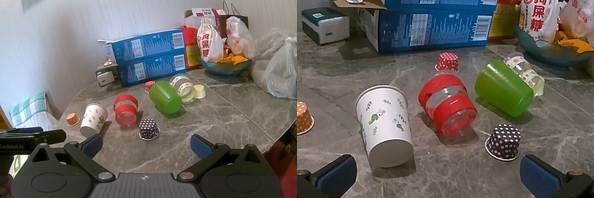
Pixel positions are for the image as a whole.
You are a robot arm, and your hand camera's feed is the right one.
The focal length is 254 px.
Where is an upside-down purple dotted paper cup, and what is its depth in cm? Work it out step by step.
Position in the image: (504, 141)
Edges: (500, 160), (504, 123)
Apparent span = sqrt((504 - 500)**2 + (160 - 123)**2) = 37 px
Real span ~ 5.0 cm
Distance = focal length * real span / apparent span = 254 * 5.0 / 37 = 34.3 cm
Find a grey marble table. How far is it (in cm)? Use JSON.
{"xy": [431, 184], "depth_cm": 27.7}
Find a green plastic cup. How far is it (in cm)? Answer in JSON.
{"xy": [502, 89], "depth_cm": 39.2}
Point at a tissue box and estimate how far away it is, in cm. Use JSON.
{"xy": [325, 26], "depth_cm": 54.5}
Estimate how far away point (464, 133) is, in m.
0.360
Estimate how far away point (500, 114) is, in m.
0.413
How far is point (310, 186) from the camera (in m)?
0.081
